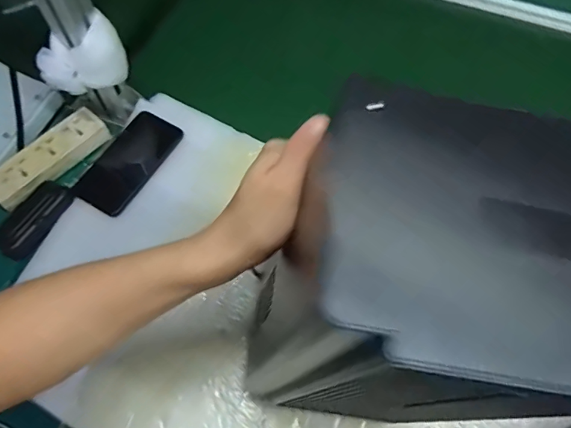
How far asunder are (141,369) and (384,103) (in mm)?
455

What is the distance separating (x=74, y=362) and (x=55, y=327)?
0.037 meters

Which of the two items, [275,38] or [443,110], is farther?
[275,38]

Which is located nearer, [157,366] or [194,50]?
[157,366]

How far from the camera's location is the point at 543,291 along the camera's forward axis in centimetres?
23.0

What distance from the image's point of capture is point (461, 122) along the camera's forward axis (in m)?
0.236

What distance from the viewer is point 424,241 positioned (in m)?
0.250

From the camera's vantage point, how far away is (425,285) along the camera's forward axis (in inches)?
9.83

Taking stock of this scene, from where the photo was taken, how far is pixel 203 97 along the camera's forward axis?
88.3 centimetres

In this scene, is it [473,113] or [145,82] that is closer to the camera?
[473,113]

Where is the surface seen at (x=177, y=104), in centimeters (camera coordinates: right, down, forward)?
(-15.9, -16.0, 68.9)

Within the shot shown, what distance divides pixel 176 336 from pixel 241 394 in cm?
11.0

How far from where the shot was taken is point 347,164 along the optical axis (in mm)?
246

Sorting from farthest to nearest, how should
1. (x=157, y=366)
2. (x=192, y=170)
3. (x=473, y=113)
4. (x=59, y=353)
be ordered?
(x=192, y=170) → (x=157, y=366) → (x=59, y=353) → (x=473, y=113)

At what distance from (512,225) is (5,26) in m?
0.878

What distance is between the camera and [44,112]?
697 millimetres

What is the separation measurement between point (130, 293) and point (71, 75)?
1.203 feet

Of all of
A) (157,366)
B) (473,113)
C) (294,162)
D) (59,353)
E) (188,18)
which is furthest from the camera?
(188,18)

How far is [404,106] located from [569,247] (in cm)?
10.3

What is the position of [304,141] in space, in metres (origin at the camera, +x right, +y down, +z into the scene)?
(0.012, -0.047, 0.304)

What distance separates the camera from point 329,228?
25.4 cm

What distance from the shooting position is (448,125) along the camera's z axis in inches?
9.33

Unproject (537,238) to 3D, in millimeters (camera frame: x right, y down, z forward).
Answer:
(123, 12, 231)
